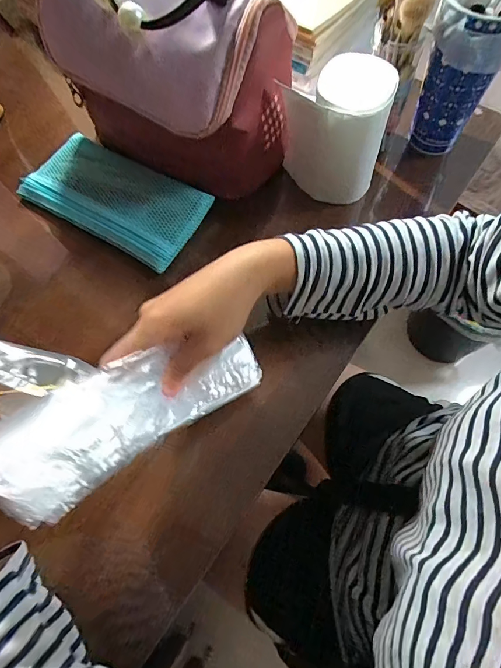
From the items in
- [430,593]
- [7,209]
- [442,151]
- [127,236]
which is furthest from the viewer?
[7,209]

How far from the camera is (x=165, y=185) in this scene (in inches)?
17.71

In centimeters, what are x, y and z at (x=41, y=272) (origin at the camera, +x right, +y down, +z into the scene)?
(-32.3, -9.7, 62.3)

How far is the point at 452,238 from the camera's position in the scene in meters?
0.326

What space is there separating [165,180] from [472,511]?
0.432 m

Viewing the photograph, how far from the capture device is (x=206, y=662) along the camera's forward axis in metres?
0.788

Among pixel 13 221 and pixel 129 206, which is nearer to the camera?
pixel 129 206

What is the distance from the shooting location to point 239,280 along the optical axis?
0.943 ft

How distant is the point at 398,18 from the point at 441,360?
38.02 inches

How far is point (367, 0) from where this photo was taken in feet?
1.462

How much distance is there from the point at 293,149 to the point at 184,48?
0.521 feet

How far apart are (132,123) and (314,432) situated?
437 mm

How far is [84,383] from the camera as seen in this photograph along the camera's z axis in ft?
0.871

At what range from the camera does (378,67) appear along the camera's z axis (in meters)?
0.376

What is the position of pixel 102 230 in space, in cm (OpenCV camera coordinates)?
(-16.4, -11.6, 44.0)

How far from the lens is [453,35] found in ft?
1.154

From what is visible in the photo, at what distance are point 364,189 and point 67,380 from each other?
38.6 cm

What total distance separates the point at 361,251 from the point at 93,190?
32.5 centimetres

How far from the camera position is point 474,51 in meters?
0.351

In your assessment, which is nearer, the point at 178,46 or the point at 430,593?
the point at 430,593

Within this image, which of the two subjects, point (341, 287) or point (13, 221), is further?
point (13, 221)

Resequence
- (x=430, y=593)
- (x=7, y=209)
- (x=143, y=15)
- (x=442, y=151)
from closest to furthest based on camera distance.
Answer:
(x=430, y=593) → (x=143, y=15) → (x=442, y=151) → (x=7, y=209)

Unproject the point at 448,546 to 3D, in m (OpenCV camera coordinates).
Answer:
(0.126, 0.135, 0.241)
